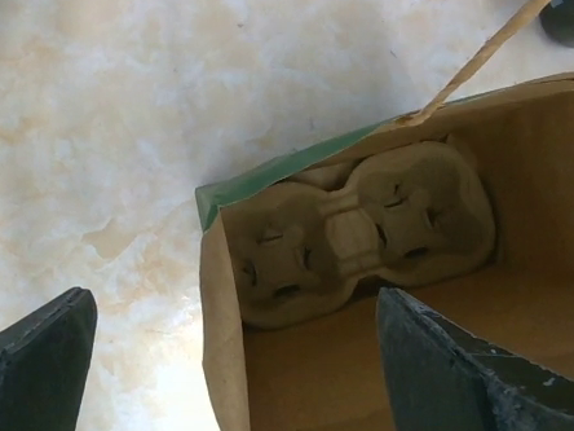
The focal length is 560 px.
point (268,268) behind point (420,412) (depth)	33 cm
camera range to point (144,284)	44 cm
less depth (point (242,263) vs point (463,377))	point (463,377)
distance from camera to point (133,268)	44 cm
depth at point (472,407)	9 cm
